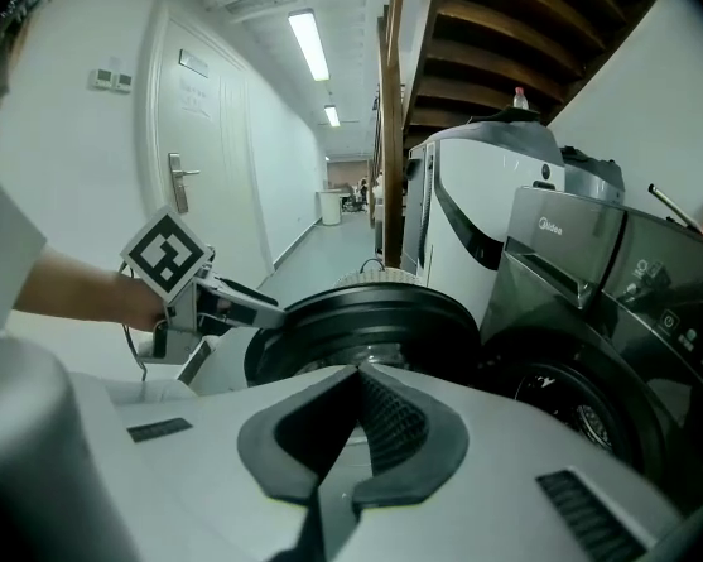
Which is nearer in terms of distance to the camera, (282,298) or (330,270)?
(282,298)

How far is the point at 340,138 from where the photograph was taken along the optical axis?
3978 mm

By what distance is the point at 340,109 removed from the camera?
10.130ft

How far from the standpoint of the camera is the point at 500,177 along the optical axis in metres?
0.440

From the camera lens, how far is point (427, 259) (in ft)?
2.617

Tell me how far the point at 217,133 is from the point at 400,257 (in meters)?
1.793

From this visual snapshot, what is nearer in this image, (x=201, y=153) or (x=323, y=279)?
(x=201, y=153)

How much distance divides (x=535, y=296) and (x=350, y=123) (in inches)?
203.46

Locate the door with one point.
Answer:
(365,327)

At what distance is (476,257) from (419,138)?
1349 millimetres

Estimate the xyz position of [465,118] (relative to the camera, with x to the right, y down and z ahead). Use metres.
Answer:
(0.894, -1.287, 1.068)

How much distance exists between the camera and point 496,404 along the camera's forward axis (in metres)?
0.056

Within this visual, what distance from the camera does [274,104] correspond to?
5.721 feet

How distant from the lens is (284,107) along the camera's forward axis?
6.656 ft

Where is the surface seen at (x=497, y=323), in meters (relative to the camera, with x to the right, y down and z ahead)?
(0.293, 0.090, 0.323)

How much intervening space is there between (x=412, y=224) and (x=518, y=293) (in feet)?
2.431

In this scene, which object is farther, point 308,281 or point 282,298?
point 308,281

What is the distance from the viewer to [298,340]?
25.8cm
